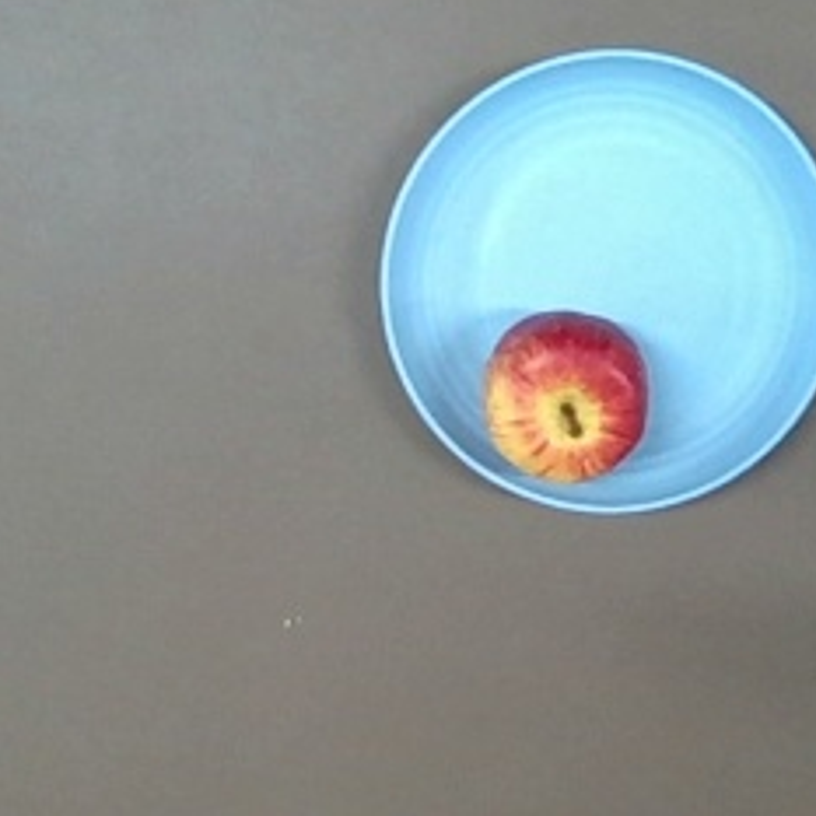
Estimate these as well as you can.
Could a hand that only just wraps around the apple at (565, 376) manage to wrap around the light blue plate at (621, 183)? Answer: no
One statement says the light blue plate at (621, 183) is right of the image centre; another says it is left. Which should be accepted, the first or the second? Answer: the first
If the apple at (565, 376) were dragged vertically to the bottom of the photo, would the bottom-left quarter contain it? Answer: no
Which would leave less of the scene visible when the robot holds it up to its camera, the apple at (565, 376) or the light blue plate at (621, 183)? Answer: the light blue plate
